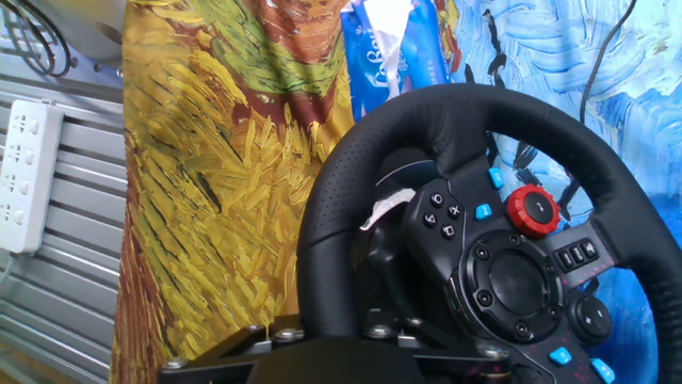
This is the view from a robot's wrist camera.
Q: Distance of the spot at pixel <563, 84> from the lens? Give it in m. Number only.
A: 0.411
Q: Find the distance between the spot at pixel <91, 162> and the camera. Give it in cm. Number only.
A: 52.7
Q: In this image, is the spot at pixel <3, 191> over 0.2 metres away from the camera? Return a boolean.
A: True
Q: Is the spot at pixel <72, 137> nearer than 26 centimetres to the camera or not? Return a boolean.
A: False
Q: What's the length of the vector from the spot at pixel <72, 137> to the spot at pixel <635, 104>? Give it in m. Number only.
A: 0.556
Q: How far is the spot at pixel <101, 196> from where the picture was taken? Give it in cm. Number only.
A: 51.7
